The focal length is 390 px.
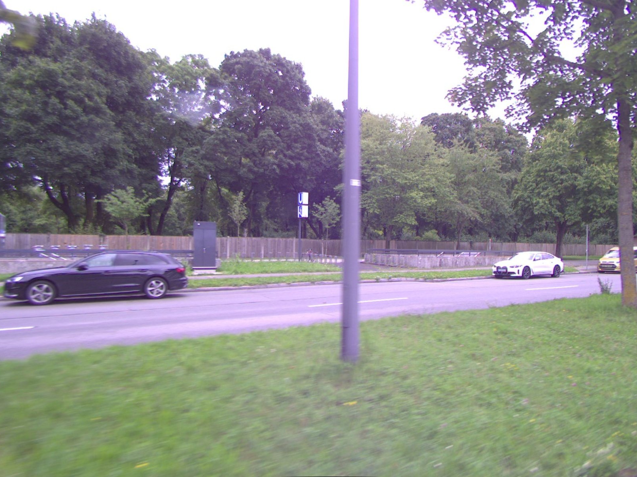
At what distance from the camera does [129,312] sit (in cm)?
871

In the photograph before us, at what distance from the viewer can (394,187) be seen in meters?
37.6

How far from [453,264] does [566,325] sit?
1943 cm

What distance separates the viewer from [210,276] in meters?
15.7

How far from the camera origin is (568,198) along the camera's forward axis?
41969 millimetres

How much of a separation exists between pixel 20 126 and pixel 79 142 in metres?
3.38

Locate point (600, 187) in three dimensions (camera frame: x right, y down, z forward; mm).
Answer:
(26183, -4606, 35413)

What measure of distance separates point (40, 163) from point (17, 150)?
2029 millimetres

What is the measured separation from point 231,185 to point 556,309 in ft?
131

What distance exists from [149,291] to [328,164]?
1166 inches

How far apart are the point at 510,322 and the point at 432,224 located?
51498 mm

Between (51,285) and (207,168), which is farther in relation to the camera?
(207,168)

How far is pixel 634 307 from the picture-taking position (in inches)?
269

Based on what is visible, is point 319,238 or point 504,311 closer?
point 504,311

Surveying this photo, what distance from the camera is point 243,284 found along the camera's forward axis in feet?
50.9

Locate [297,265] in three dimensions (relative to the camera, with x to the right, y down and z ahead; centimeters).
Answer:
(-103, 134, 2020)

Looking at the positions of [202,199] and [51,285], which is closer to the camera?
[51,285]

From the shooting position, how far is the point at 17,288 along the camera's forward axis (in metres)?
10.7

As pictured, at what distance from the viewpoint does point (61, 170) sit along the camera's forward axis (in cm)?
2899

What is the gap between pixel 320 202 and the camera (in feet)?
138

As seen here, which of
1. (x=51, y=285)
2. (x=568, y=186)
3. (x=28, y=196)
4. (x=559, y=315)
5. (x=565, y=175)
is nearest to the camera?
(x=559, y=315)

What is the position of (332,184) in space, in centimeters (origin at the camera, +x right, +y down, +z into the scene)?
(136, -485, 3658)

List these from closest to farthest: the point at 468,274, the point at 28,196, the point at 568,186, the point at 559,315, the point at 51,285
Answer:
the point at 559,315, the point at 51,285, the point at 468,274, the point at 568,186, the point at 28,196
